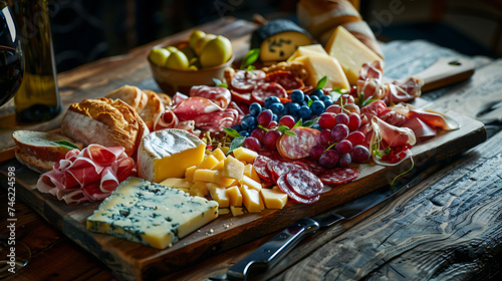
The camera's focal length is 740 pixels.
Checking: how far is the bread slice at 40,149 from my camera right now? (in cm) Roughly is fine.
Answer:
approximately 87 centimetres
Which is closer: the wooden bowl at 187,76, the surface at 171,173?
Answer:
the surface at 171,173
Tell me which of the surface at 238,35 and the surface at 173,174 is more distant from the lens.
Answer:
the surface at 238,35
The bread slice at 40,149 to the crusty bread at 104,123, how far? (in cm) Roughly is fine.
Answer:
approximately 8 centimetres
From the camera, how far is the crusty bread at 104,123? (in cm) Roughly is fine.
Answer:
approximately 89 centimetres
In this photo, does the surface at 21,10 lie less than 40 centimetres from the point the shot was taken from?
Answer:
no
